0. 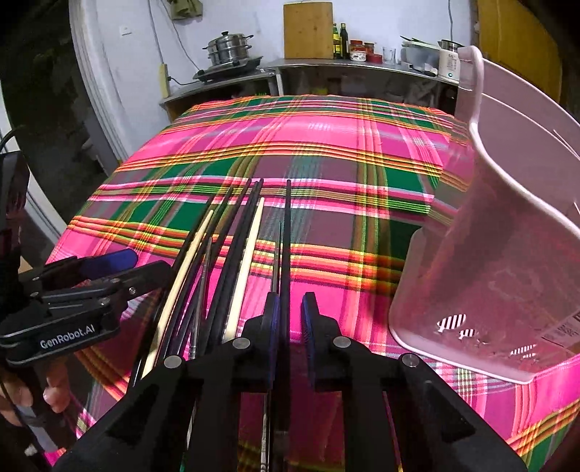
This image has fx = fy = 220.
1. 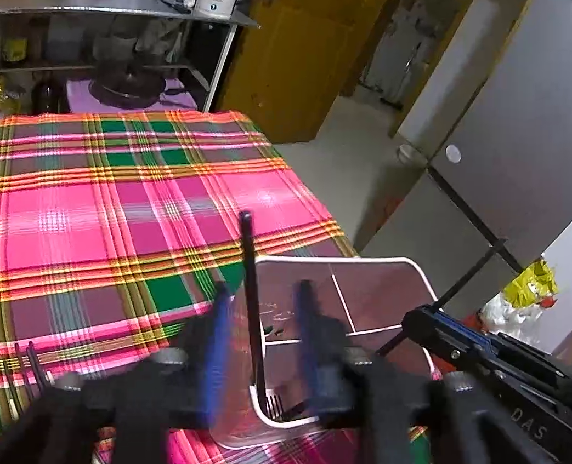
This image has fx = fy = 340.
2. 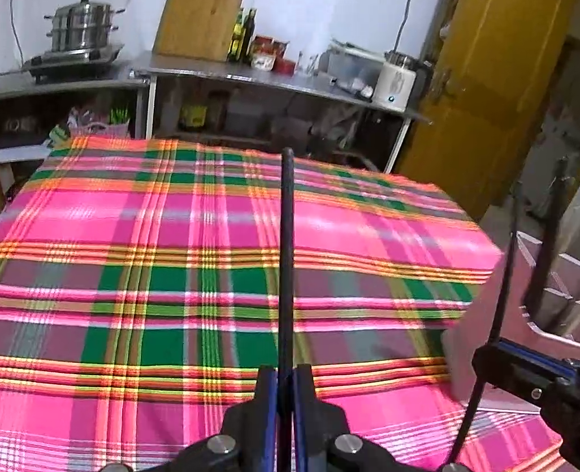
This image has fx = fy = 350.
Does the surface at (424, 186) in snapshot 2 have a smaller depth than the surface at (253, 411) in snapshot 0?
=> No.
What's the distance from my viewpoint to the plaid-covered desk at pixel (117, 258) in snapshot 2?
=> 312 millimeters.
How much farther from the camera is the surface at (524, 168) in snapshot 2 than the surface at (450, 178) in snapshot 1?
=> 1977 millimeters.
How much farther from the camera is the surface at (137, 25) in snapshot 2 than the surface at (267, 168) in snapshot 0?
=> 995 millimeters.
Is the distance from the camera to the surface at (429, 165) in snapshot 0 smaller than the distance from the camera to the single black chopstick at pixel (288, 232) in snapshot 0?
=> No.
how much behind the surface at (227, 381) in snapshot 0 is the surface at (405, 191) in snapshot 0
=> 125 millimeters.
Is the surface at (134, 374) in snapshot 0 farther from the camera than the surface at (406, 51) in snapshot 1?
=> No.
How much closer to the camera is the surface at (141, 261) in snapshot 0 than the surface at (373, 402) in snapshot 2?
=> 79 millimeters.
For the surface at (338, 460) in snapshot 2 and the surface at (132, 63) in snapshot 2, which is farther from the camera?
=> The surface at (132, 63) in snapshot 2.
